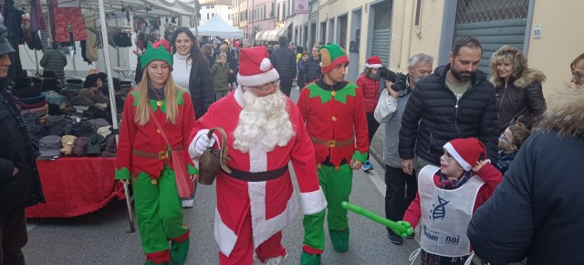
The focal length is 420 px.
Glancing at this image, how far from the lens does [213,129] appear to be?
2.32 meters

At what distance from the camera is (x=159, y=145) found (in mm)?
3285

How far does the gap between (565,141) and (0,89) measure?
2.95 meters

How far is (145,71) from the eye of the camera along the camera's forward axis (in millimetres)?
3326

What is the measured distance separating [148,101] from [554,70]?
4.63 meters

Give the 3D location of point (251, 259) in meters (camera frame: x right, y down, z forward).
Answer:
(-0.25, 0.79, 2.59)

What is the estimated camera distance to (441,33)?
8156 mm

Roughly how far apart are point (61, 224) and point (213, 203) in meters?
1.61

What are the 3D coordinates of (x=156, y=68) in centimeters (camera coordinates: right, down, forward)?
(-106, -51, 328)

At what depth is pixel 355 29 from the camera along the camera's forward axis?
55.2 ft

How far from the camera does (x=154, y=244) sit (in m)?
3.29

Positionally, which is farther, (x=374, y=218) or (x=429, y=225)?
(x=429, y=225)

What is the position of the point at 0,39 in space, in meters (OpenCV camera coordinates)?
(-1.76, -0.56, 2.52)

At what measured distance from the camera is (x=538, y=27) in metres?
5.32

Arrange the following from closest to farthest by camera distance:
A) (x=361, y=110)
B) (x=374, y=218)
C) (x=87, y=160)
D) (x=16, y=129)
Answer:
(x=374, y=218), (x=16, y=129), (x=361, y=110), (x=87, y=160)

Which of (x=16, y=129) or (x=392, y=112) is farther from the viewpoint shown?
(x=392, y=112)

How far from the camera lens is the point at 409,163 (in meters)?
3.43

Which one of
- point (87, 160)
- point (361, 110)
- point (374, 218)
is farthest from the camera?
point (87, 160)

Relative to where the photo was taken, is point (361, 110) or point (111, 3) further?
point (111, 3)

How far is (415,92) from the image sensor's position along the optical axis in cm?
325

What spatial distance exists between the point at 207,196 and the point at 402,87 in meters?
2.79

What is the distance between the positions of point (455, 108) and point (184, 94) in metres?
2.12

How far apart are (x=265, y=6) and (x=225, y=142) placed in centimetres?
5347
